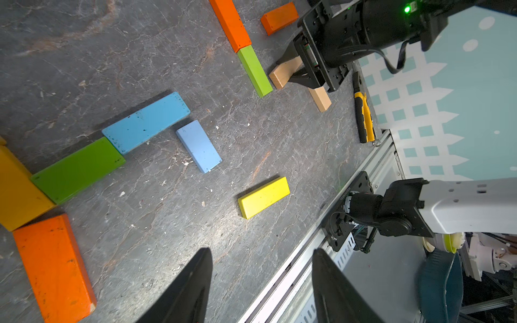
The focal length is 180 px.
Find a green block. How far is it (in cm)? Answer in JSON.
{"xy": [83, 167], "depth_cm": 16.8}
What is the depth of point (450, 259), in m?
0.573
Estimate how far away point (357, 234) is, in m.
0.427
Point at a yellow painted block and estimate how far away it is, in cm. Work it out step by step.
Position in the image: (270, 193)
Edge pixels: (259, 187), (269, 206)
Size in the image = √((269 - 259)² + (206 - 187)²) = 21 px
Actual size ≈ 3.1 cm
Distance from the camera = focal length · actual size / size in the image = 180 · 3.1 / 21 = 26.6 cm
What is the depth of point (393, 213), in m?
0.315
